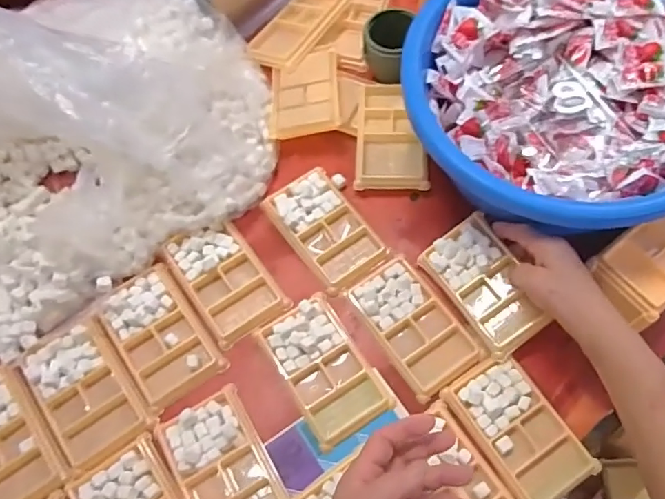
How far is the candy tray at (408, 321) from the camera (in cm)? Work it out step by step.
Opposite edges: (374, 270), (455, 379)
Actual size ≈ 12.9 cm
Size in pixels = √((455 - 374)² + (379 - 270)²) = 136 px
Focal length ≈ 520 px
Distance from the camera = focal length · actual size / size in pixels = 520 · 12.9 / 136 = 49.3 cm
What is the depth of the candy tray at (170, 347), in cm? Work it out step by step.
Opposite edges: (124, 283), (192, 389)
Actual size ≈ 12.3 cm
Size in pixels = √((192 - 124)² + (389 - 283)²) = 126 px
Distance from the camera = focal length · actual size / size in pixels = 520 · 12.3 / 126 = 50.8 cm
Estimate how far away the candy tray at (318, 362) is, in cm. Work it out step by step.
Opposite edges: (285, 313), (361, 427)
Actual size ≈ 13.0 cm
Size in pixels = √((361 - 285)² + (427 - 313)²) = 137 px
Distance from the camera = focal length · actual size / size in pixels = 520 · 13.0 / 137 = 49.3 cm
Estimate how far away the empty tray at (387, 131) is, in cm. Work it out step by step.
Opposite edges: (391, 84), (391, 190)
Actual size ≈ 11.9 cm
Size in pixels = 190 - 84 = 106 px
Distance from the camera = focal length · actual size / size in pixels = 520 · 11.9 / 106 = 58.4 cm
